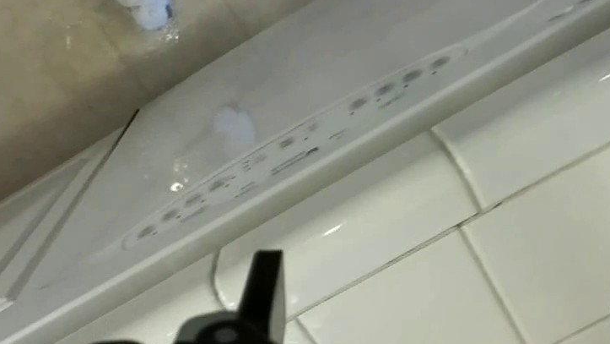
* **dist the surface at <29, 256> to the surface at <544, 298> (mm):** 533
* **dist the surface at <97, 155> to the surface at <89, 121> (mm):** 247
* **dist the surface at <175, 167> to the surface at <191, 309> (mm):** 288
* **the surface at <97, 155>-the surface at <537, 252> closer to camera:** surface at <537, 252>
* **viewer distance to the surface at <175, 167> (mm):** 630
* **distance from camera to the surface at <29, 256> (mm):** 673
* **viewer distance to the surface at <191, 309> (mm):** 362
